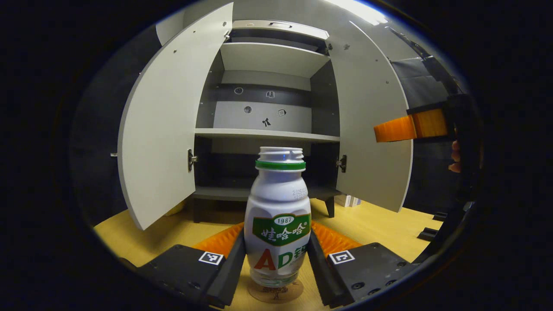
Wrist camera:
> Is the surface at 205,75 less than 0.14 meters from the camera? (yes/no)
No
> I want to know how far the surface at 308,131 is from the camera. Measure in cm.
The depth is 71.2 centimeters.
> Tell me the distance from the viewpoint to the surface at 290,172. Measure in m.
Approximately 0.093 meters.
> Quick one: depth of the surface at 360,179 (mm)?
The surface at 360,179 sits about 339 millimeters away.
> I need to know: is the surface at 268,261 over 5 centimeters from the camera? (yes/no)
Yes
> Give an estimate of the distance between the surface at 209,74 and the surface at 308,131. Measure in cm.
Roughly 56.9 centimeters in a straight line.
